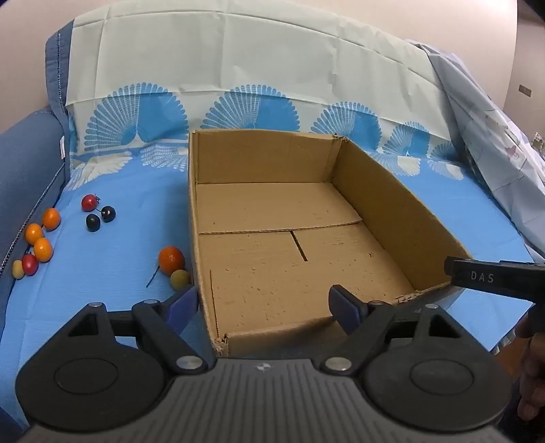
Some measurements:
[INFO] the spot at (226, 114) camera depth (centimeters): 58.9
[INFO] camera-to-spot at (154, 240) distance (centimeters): 36.7
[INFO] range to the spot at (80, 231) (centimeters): 35.0
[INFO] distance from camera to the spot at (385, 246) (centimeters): 37.2
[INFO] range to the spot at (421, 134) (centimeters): 80.0
